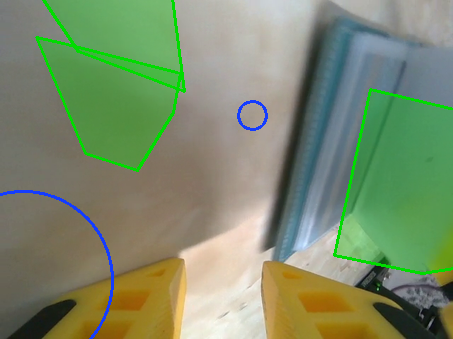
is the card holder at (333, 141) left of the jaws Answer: no
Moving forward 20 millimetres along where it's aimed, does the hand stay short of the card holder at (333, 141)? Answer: yes
